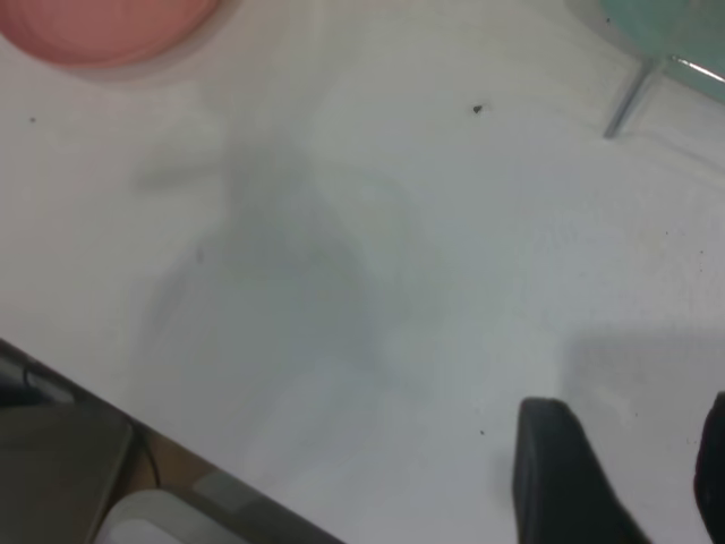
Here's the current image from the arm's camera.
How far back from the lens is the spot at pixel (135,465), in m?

Looks like 1.409 metres.

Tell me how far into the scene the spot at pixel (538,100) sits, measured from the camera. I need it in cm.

I'd estimate 37.1 centimetres.

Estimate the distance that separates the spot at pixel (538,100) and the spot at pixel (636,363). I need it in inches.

They're about 5.7 inches apart.

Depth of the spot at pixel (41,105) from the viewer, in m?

Approximately 0.464 metres.

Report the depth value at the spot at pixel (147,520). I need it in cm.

It's about 76.9 centimetres away.

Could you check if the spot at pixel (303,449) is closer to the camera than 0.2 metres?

No.

